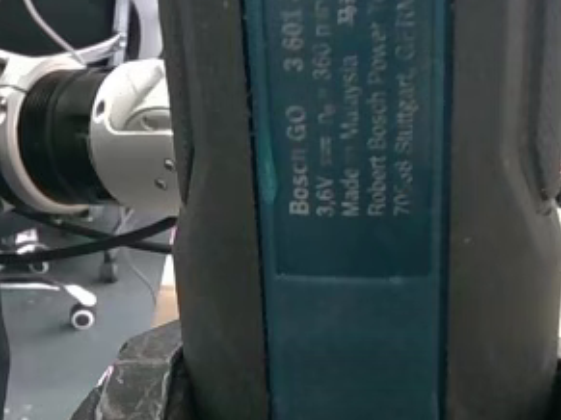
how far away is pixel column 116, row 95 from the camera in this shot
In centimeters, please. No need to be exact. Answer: 29
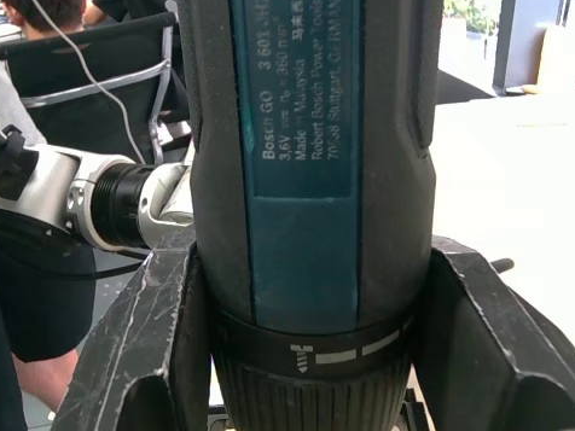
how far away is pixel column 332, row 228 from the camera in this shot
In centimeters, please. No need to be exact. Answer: 6
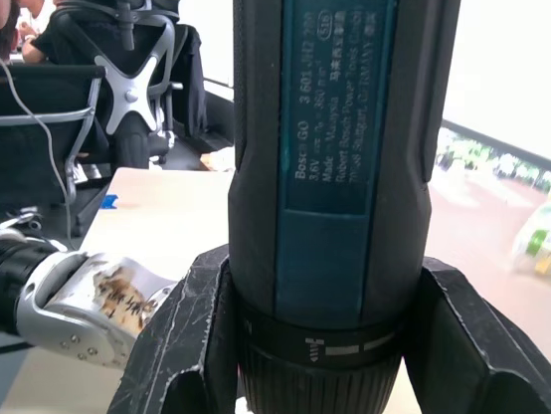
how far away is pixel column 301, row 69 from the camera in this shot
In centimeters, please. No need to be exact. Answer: 6
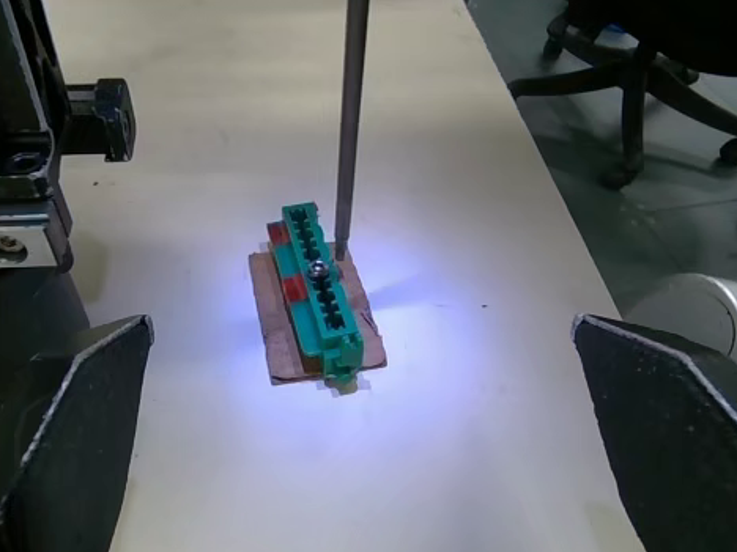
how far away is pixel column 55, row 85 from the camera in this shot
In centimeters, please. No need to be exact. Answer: 9
